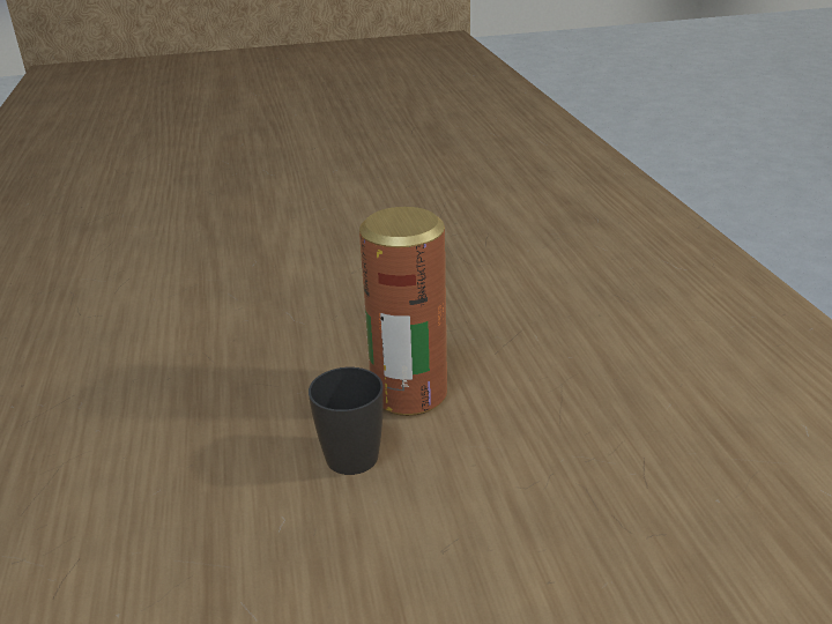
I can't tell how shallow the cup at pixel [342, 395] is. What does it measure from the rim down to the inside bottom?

5 centimeters

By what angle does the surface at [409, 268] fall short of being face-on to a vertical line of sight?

90°

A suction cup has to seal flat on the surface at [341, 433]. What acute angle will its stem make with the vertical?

85°

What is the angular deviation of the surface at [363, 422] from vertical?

4°

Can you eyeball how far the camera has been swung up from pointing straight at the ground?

59°

